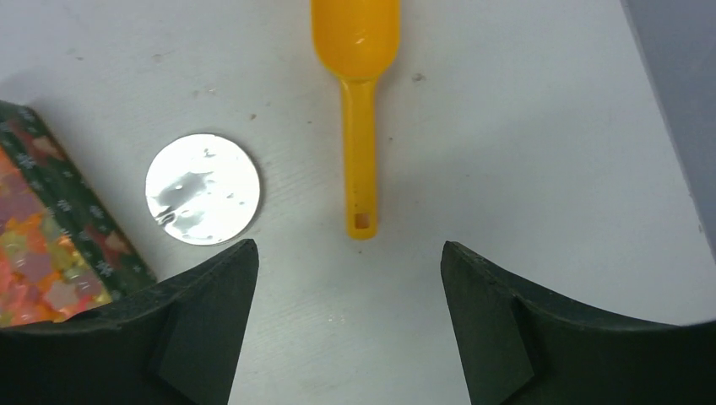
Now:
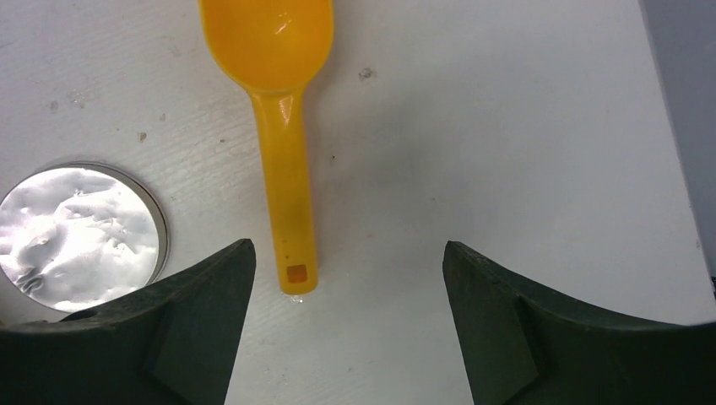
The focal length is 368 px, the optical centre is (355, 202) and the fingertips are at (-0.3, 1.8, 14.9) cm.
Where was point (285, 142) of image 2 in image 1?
[362, 117]
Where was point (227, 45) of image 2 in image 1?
[326, 44]
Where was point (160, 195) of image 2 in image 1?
[260, 160]
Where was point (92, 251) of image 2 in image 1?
[210, 198]
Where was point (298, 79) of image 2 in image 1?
[375, 70]
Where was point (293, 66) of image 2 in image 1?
[371, 62]
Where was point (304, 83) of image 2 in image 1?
[378, 74]
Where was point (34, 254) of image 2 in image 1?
[170, 196]
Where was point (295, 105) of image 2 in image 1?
[371, 90]
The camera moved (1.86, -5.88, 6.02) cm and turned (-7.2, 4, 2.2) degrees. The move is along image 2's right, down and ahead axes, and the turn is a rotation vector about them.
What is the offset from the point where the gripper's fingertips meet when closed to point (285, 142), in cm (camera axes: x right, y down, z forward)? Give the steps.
Same point in image 1: (362, 117)
Lens distortion: small
Without the rotation = (362, 117) rotated by (7.2, -4, -2.2) degrees = (332, 67)
Shift in y = 67 − 142 = -75 px
Pixels from centre = 67 − 202 = -135 px
Depth = (focal length × move down − pixels from centre × move ahead) ÷ shift = (368 × (-5.88) − (-135) × 6.02) ÷ (-75) = (-2163.84 − (-812.7)) ÷ (-75) = -1351.14 ÷ (-75) = 18.0 cm
Right of the camera = (x − centre x) × depth ÷ focal length = (285 − 355) × 18.0 ÷ 368 = -3.4 cm
Down from the camera = (y − centre y) × depth ÷ focal length = (142 − 202) × 18.0 ÷ 368 = -2.9 cm
Offset = (right, down, depth) − fingertips = (-3.4, -2.9, 18.0) − (-0.3, 1.8, 14.9) = (-3.1, -4.7, 3.1) cm
If I closed now, would that point be between the fingertips? no
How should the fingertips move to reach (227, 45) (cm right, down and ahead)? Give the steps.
Same point in image 1: (326, 44)
Lens distortion: small
Without the rotation = (326, 44) rotated by (7.2, -4, -2.2) degrees = (290, -14)
Shift in x = 290 − 227 = 63 px
Pixels from centre = 290 − 355 = -65 px
Depth = (focal length × move right − pixels from centre × move ahead) ÷ shift = (368 × 1.86 − (-65) × 6.02) ÷ 63 = (684.48 − (-391.3)) ÷ 63 = 1075.78 ÷ 63 = 17.1 cm
Right of the camera = (x − centre x) × depth ÷ focal length = (227 − 355) × 17.1 ÷ 368 = -5.9 cm
Down from the camera = (y − centre y) × depth ÷ focal length = (45 − 202) × 17.1 ÷ 368 = -7.3 cm
Offset = (right, down, depth) − fingertips = (-5.9, -7.3, 17.1) − (-0.3, 1.8, 14.9) = (-5.6, -9.1, 2.2) cm
If I closed now, would that point be between the fingertips? no
